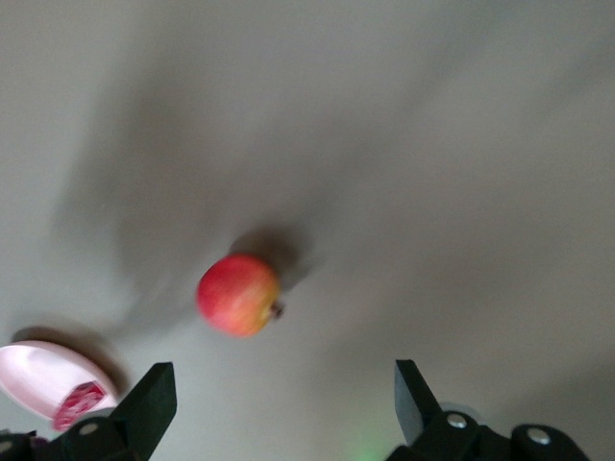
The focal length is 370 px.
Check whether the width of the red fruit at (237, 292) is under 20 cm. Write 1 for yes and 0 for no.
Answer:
1
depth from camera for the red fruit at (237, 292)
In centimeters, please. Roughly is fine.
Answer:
34 cm.
